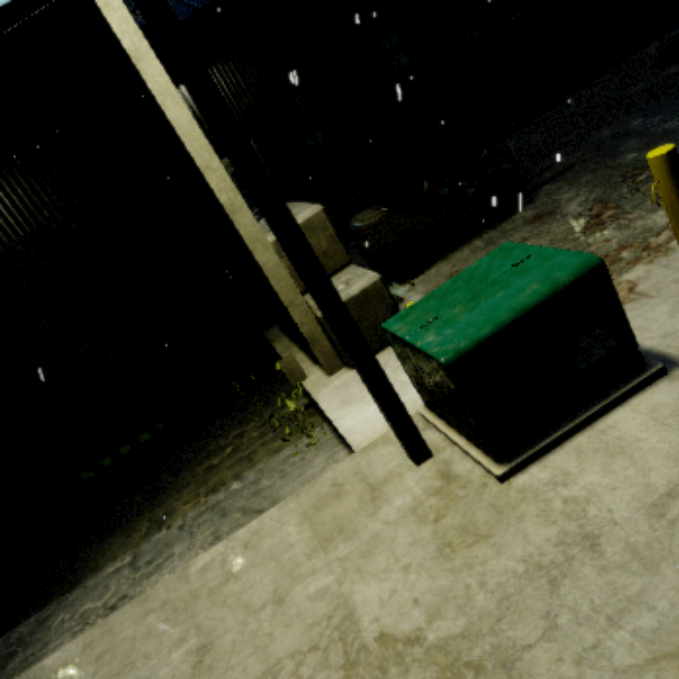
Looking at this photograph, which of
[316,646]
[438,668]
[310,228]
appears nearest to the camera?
[438,668]

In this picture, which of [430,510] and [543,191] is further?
[543,191]

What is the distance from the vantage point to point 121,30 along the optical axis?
274 inches

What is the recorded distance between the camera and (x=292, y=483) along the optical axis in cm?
740

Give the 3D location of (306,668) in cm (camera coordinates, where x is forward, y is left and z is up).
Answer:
(408, 24, -221)

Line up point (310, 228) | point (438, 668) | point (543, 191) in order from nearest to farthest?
point (438, 668), point (310, 228), point (543, 191)

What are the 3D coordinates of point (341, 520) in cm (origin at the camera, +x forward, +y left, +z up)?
(529, 0, -156)

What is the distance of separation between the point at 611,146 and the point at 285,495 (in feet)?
25.2

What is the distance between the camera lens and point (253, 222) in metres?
7.86

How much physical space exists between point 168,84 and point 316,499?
5018mm

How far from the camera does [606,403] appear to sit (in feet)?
15.8

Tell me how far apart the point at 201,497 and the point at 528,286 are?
5.62 metres

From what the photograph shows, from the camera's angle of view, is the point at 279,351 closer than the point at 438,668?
No

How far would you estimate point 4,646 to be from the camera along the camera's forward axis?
754cm

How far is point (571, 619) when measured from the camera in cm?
352

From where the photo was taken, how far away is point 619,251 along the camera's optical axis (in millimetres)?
7309

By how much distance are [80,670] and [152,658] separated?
894 millimetres

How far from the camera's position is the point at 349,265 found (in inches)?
361

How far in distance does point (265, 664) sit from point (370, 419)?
3219mm

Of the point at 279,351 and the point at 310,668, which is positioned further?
the point at 279,351

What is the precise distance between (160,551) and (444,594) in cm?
475

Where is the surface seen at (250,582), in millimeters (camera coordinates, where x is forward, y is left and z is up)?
(5159, 777, -2081)

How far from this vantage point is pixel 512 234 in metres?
9.47
